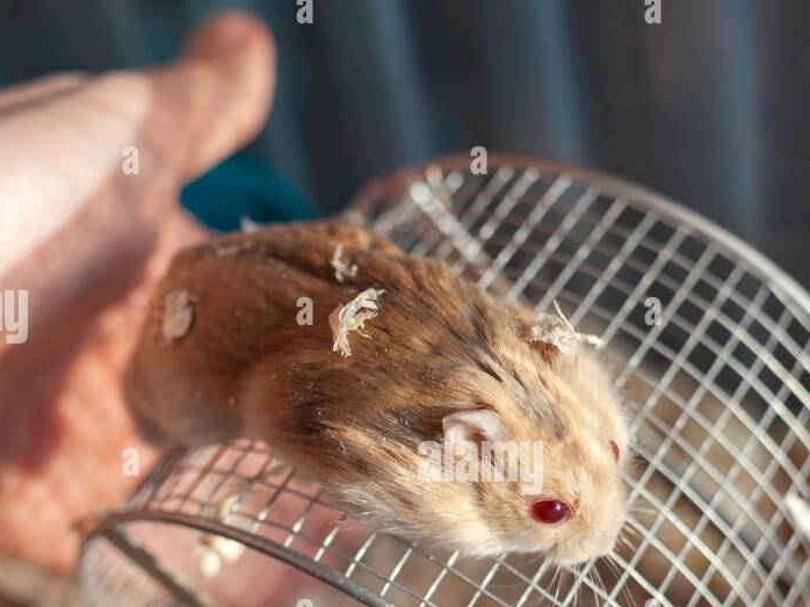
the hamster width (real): 1.8 in
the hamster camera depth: 13.2 in
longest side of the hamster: 3.5 in
